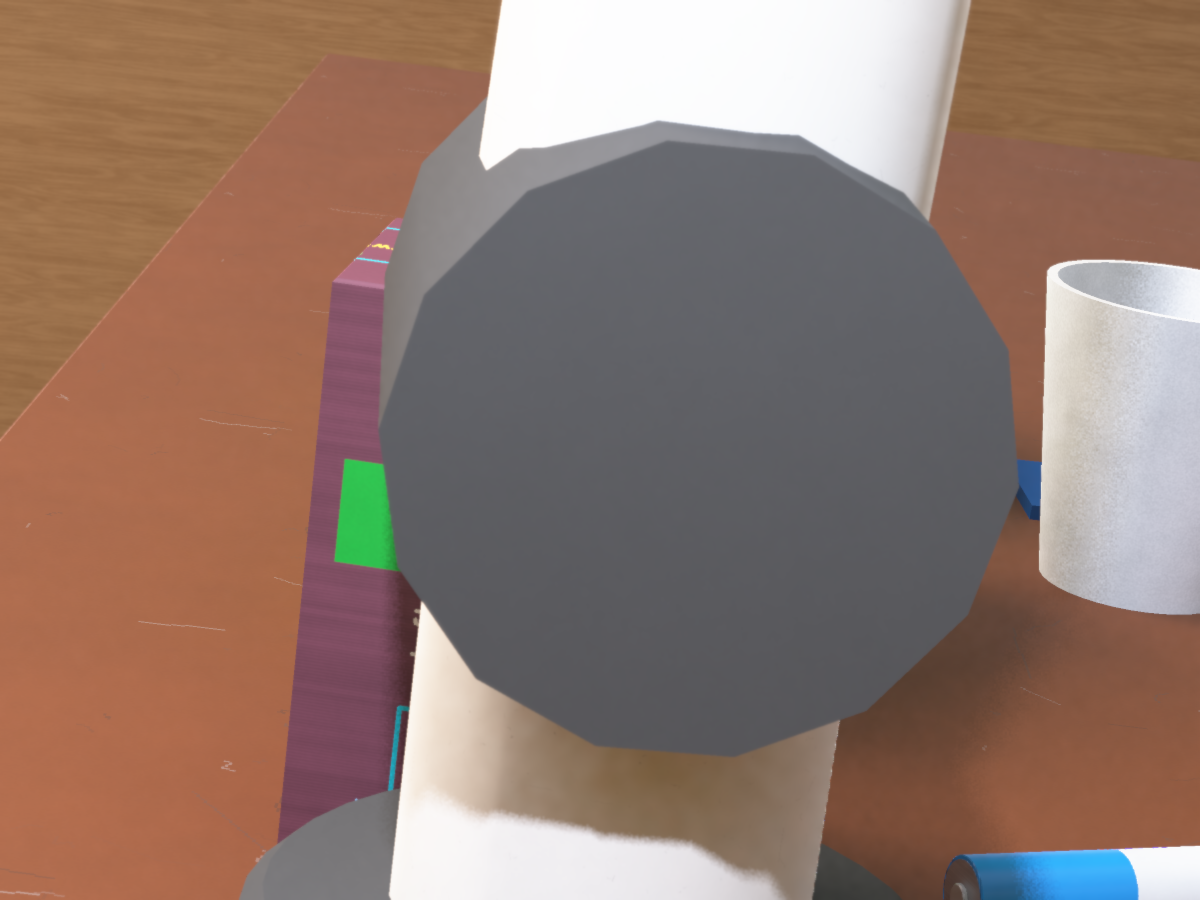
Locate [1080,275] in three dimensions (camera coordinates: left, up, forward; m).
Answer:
(-0.146, 0.053, 0.872)

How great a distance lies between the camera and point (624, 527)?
0.44 m

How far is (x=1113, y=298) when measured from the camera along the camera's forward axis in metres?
0.88

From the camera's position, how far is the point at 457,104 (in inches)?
61.89

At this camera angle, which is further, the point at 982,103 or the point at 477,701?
the point at 982,103

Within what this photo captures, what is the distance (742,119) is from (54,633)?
33.4cm

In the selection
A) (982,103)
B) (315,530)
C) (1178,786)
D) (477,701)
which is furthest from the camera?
(982,103)

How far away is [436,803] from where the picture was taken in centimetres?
49.1

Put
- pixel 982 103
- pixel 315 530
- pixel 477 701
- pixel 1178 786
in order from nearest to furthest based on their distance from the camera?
pixel 477 701, pixel 315 530, pixel 1178 786, pixel 982 103

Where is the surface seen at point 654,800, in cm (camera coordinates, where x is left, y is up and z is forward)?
(-0.9, -5.8, 47.3)

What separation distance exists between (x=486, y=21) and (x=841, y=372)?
304.7cm

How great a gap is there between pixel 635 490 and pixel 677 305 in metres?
0.03

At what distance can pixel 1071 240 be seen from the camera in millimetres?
1404

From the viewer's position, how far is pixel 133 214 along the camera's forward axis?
345.7cm

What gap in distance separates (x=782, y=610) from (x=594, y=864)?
0.195 feet

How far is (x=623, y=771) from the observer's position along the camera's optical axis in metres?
0.47

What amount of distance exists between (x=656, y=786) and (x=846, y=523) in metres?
0.06

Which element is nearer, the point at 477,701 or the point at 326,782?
the point at 477,701

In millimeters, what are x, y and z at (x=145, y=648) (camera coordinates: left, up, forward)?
(113, -50, 717)

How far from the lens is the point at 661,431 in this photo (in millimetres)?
439

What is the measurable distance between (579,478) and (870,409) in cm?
4.6

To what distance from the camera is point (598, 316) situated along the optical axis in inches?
17.04

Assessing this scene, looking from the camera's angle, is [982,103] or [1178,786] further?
[982,103]
